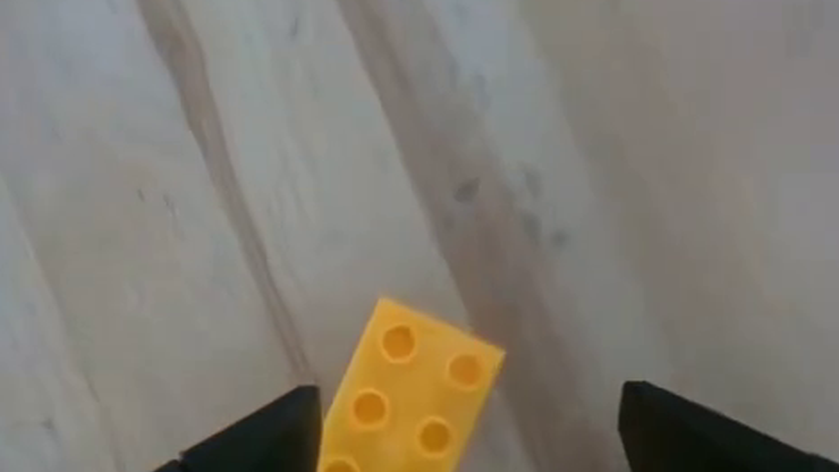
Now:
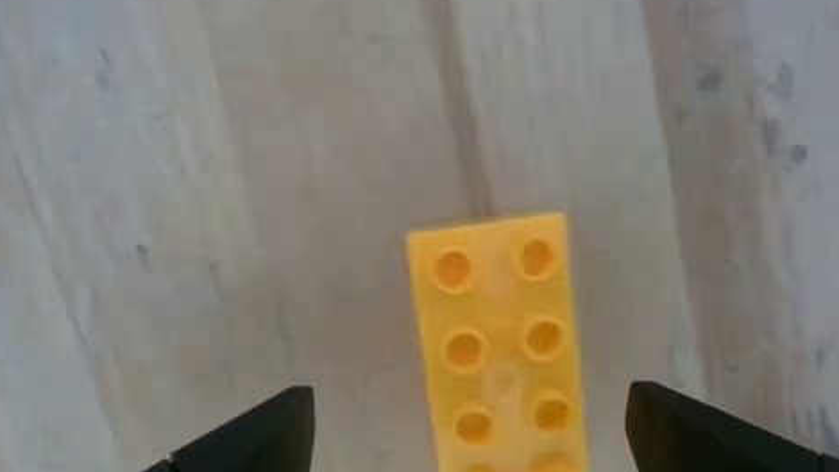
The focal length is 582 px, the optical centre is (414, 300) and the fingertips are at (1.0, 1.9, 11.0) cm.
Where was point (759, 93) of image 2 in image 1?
[514, 197]
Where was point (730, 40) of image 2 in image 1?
[479, 159]
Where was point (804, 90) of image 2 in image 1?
[551, 188]
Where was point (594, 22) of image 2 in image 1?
[359, 165]
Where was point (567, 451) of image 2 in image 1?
out of view
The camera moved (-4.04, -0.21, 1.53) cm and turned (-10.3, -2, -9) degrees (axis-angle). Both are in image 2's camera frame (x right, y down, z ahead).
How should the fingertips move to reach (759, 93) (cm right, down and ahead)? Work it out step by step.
In image 1: (514, 197)
Lens distortion: small
Corrected for the turn = (514, 197) rotated by (10.3, 2, 9) degrees = (565, 104)
Parallax in x = 565 - 759 = -194 px
Pixels from centre = 565 - 414 = 151 px
Depth = (focal length · move right - pixels from centre · move ahead) / parallax = (582 · (-4.04) - 151 · 1.53) / (-194) = (-2351.28 - 231.03) / (-194) = -2582.31 / (-194) = 13.3 cm
Right of the camera = (x - centre x) · depth / focal length = (759 - 414) · 13.3 / 582 = 7.9 cm
Down from the camera = (y - centre y) · depth / focal length = (93 - 300) · 13.3 / 582 = -4.7 cm
From the fingertips = (right, down, depth) - fingertips = (7.9, -4.7, 13.3) - (1.0, 1.9, 11.0) = (6.9, -6.6, 2.3) cm
Between the fingers? no
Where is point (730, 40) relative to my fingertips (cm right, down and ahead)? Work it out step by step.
In image 1: (479, 159)
Lens distortion: small
Corrected for the turn = (479, 159) rotated by (10.3, 2, 9) degrees = (536, 56)
Parallax in x = 536 - 730 = -194 px
Pixels from centre = 536 - 414 = 122 px
Depth = (focal length · move right - pixels from centre · move ahead) / parallax = (582 · (-4.04) - 122 · 1.53) / (-194) = (-2351.28 - 186.66) / (-194) = -2537.94 / (-194) = 13.1 cm
Right of the camera ≈ 7.2 cm
Down from the camera ≈ -6.0 cm
From the fingertips = (right, down, depth) - fingertips = (7.2, -6.0, 13.1) - (1.0, 1.9, 11.0) = (6.2, -7.9, 2.1) cm
Between the fingers? no
